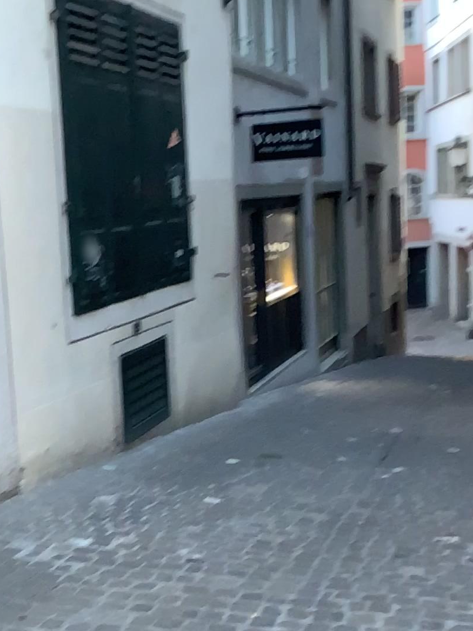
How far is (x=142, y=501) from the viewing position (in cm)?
480

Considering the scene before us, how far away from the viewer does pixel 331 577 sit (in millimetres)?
3697

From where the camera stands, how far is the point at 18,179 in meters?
4.92

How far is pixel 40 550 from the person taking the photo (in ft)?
13.1

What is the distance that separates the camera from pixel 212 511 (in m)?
4.66

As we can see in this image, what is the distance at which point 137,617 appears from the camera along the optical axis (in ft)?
10.8
